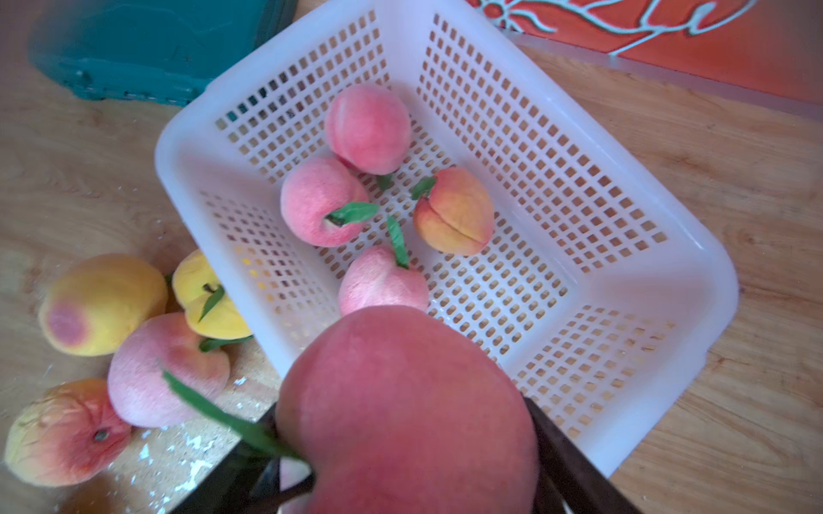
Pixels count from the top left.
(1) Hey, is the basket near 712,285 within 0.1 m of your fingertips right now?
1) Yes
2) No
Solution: 2) No
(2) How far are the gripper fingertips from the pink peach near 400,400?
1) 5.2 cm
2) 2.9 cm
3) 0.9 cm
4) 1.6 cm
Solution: 2) 2.9 cm
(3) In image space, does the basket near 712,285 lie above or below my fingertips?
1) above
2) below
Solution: 1) above
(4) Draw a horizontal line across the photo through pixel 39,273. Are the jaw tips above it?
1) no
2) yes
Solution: 1) no
